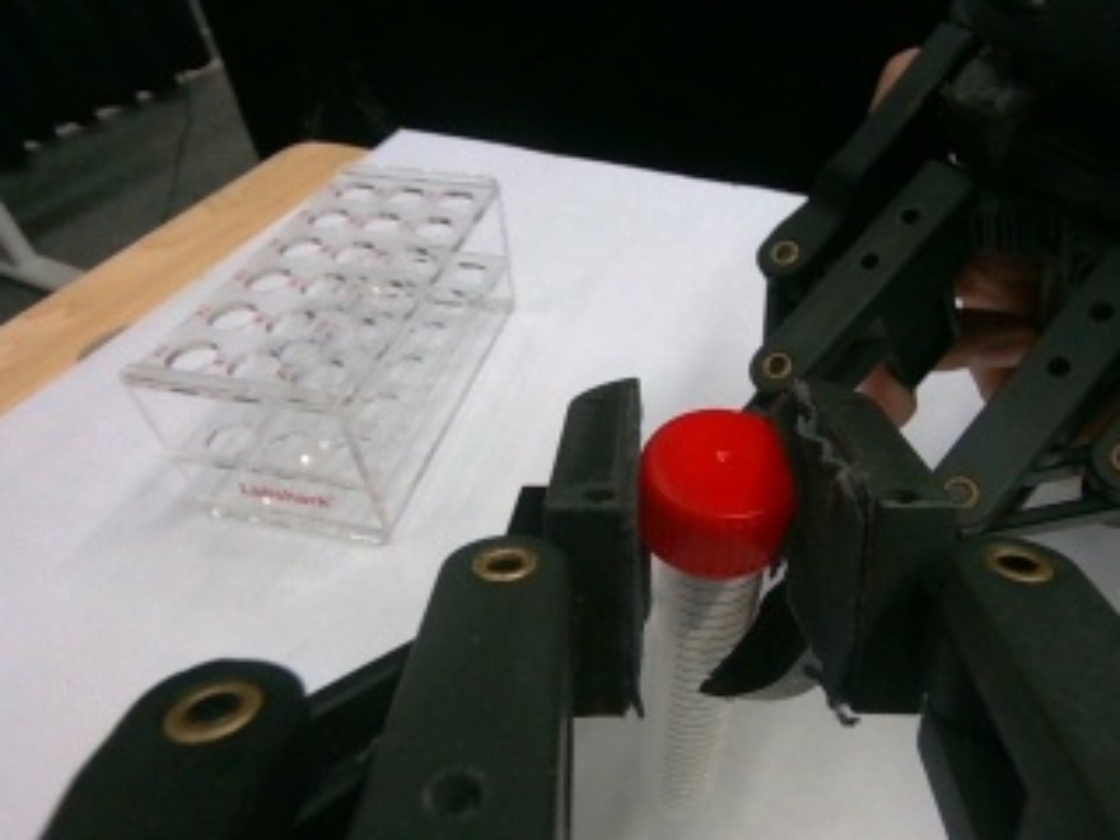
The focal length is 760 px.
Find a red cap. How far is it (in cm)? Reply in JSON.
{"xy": [712, 470], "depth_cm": 10.2}
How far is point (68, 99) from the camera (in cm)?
191.8
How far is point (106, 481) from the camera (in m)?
0.315
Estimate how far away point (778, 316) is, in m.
0.146
